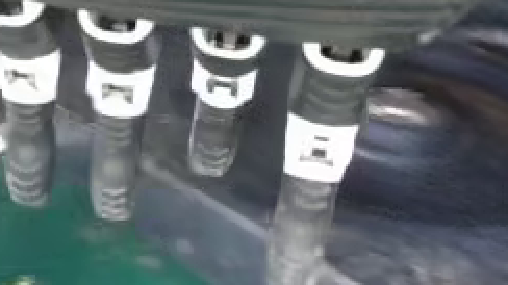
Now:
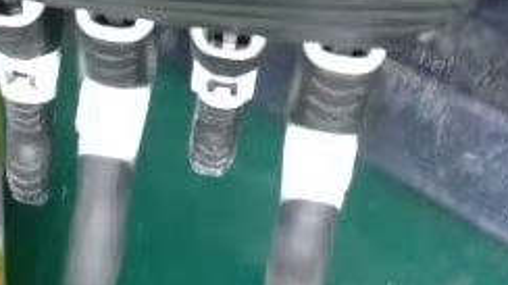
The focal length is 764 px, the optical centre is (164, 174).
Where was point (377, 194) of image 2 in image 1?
out of view
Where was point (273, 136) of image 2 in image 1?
out of view
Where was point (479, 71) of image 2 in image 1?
out of view
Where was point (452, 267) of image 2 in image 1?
out of view
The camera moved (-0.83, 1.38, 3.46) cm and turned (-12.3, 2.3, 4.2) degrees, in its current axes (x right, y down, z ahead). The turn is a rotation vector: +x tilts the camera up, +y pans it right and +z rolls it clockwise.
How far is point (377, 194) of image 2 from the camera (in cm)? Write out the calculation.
In image 1: out of view, so can't triangulate
Depth ≈ 23.5 cm
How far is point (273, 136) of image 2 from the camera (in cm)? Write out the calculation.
In image 1: out of view, so can't triangulate
Depth ≈ 25.6 cm
